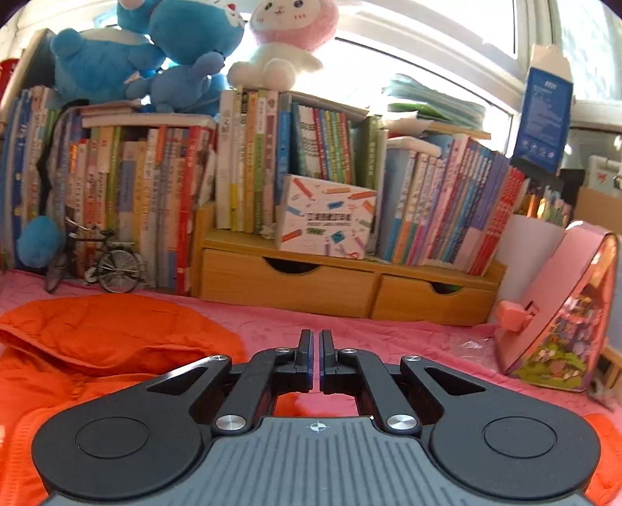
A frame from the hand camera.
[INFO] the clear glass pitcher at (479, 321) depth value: not visible
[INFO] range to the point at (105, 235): 333mm
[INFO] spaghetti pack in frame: 0
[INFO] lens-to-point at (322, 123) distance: 374mm
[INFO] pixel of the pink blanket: (350, 331)
